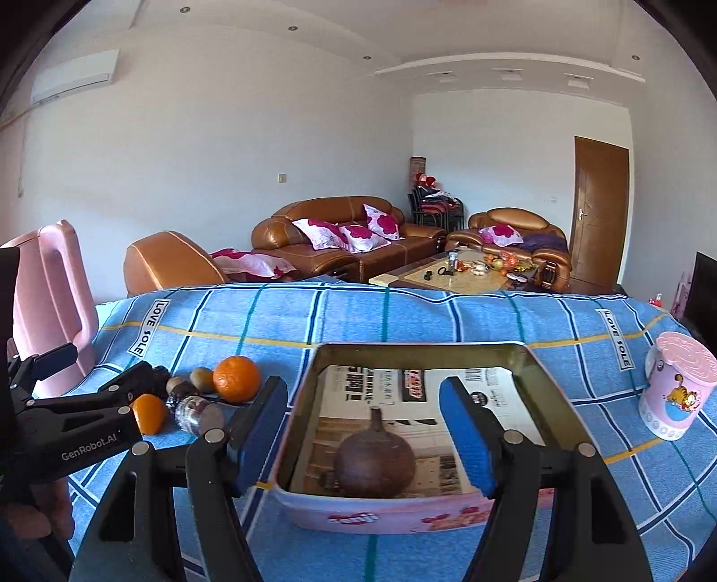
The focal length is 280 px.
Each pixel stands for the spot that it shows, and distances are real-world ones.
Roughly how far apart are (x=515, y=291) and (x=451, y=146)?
14.253ft

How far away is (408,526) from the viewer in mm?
119

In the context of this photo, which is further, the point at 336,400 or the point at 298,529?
the point at 336,400

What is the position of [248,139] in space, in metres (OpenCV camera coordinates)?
(-1.047, -1.557, 2.032)

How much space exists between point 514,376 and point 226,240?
8.117ft

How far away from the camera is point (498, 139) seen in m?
3.178

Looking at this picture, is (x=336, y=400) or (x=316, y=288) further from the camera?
(x=316, y=288)

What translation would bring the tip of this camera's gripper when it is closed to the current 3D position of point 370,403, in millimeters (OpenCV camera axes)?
(7, 48, 106)

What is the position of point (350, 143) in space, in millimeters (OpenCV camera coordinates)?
(-143, -2053, 2988)

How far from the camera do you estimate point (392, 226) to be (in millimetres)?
3045

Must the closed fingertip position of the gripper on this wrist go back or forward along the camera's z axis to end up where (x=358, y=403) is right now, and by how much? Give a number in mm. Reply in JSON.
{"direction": "forward", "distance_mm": 106}

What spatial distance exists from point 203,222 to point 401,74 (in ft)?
11.210

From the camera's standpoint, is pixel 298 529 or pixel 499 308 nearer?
pixel 298 529

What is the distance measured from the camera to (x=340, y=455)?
0.146 metres

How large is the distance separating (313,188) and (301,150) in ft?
1.508

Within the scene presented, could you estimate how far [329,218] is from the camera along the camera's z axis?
264.1 cm

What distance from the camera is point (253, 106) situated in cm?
193.3

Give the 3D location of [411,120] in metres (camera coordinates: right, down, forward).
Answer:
(0.827, -3.141, 3.778)

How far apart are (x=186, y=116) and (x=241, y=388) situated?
2.490m

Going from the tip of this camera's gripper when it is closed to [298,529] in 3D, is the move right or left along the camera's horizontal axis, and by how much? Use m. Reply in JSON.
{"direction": "left", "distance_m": 0.041}

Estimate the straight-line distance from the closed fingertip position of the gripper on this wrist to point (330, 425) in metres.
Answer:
0.106

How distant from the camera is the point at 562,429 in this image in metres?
0.156

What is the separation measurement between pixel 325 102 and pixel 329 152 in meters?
0.662

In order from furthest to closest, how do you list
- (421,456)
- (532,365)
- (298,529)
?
(532,365) > (421,456) > (298,529)

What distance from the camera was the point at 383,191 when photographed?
3.662m

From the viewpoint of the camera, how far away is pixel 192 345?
285 millimetres

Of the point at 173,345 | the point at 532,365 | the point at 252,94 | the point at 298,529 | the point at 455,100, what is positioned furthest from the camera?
the point at 455,100
